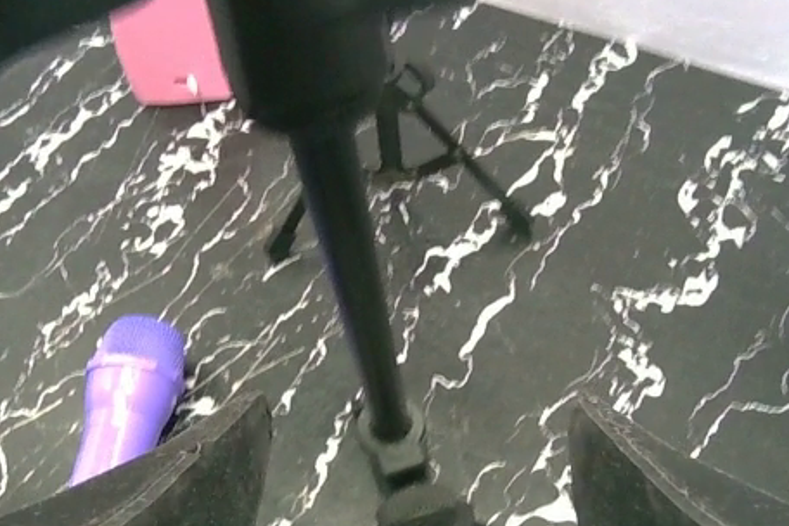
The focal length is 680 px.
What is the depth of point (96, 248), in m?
0.443
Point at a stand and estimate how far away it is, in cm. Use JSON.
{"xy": [409, 83], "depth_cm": 38.3}
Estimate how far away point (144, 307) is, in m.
0.414
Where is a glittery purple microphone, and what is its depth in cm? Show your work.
Pixel: (135, 369)
Opposite edges: (86, 397), (173, 410)
Size in the image = sqrt((173 - 86)**2 + (410 - 397)**2) = 88 px
True size ~ 4.2 cm
Distance from the camera = focal length * true size / size in the image = 680 * 4.2 / 88 = 32.5 cm
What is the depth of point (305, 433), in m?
0.363
